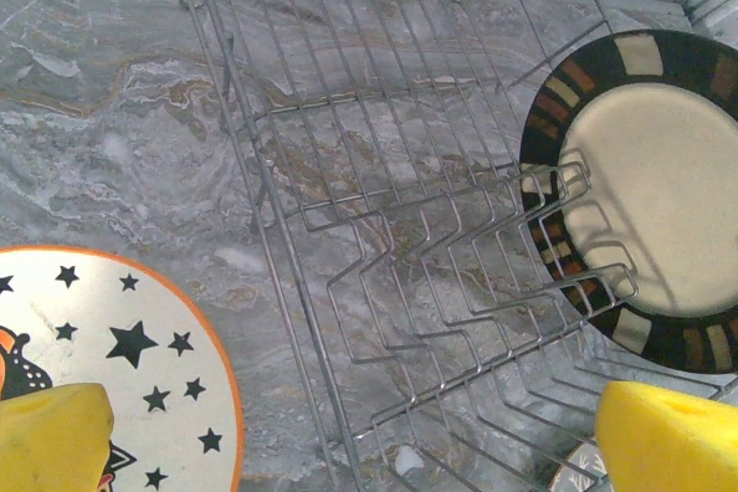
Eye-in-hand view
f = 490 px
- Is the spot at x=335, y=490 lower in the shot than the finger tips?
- Yes.
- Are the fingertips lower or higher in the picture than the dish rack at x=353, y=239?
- In the picture, the fingertips appear lower than the dish rack at x=353, y=239.
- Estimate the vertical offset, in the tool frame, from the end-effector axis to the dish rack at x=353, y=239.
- The gripper should go 3.8 in down.
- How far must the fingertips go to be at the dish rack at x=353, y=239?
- It measures 11.0 in.
